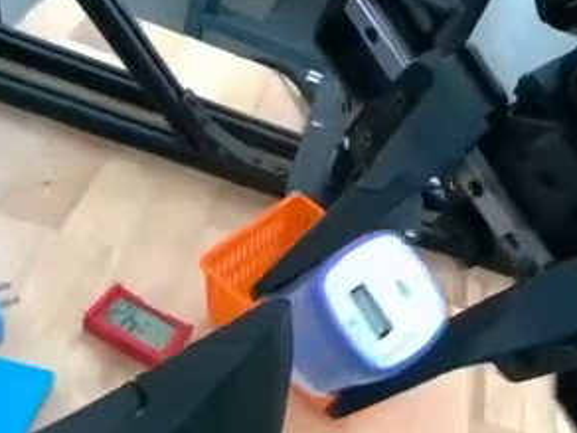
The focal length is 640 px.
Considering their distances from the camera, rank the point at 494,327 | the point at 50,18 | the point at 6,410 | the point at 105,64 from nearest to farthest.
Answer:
the point at 494,327, the point at 6,410, the point at 105,64, the point at 50,18

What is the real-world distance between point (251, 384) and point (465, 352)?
0.090 meters

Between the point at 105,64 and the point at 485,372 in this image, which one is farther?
the point at 105,64

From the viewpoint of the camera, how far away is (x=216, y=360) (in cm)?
8.2

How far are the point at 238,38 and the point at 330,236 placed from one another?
1.860m

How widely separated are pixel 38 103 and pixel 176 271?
194 millimetres

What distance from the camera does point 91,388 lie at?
42.4 centimetres

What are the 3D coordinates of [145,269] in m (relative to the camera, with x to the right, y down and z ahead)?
(-0.101, 0.039, 0.495)

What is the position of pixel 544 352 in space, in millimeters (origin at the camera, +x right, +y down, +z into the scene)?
(75, 40, 180)

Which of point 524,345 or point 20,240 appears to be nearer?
point 524,345

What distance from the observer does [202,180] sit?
57.2 cm

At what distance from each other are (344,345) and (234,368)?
0.056m

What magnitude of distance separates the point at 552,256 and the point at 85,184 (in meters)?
0.421

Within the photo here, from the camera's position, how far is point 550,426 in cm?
48.7

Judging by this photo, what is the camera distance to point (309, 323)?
5.45 inches

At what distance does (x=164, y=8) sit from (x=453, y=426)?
2016mm

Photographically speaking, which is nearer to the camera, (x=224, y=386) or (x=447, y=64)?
(x=224, y=386)

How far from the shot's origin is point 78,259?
0.487 meters

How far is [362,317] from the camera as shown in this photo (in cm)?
13.4

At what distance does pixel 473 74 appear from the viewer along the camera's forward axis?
7.16 inches

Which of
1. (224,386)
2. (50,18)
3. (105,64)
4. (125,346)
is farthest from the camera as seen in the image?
(50,18)

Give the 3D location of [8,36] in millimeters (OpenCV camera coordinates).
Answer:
(-236, -155, 601)

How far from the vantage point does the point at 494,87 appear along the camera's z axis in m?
0.182
